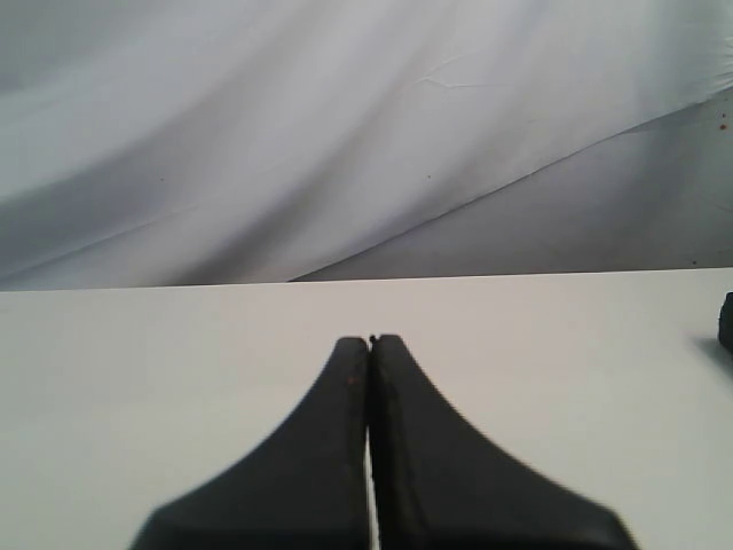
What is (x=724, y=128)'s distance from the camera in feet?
3.070

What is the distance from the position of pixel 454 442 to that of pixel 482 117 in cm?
87.9

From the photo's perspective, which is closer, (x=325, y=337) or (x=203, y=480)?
(x=203, y=480)

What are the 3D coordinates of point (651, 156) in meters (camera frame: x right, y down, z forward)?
(0.478, -0.155, 0.948)

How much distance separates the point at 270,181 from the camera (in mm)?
906

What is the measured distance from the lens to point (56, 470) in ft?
1.356

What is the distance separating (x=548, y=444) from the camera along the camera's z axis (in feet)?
1.409

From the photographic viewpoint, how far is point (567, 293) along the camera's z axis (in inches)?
26.29

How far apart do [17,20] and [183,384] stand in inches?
26.05

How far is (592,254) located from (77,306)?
825 millimetres

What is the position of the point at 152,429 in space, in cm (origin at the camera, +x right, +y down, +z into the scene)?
(-16.9, 14.3, 45.4)

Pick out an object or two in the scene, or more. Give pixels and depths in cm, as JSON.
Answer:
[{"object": "case", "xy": [727, 322], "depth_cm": 50.2}]

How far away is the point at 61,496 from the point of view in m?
0.389

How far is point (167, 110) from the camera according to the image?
86.3 cm

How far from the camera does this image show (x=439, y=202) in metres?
0.947

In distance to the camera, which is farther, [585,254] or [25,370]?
[585,254]

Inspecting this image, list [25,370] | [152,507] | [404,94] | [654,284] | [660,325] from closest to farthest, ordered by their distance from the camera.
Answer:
[152,507] → [25,370] → [660,325] → [654,284] → [404,94]

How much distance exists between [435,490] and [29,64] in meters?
0.983
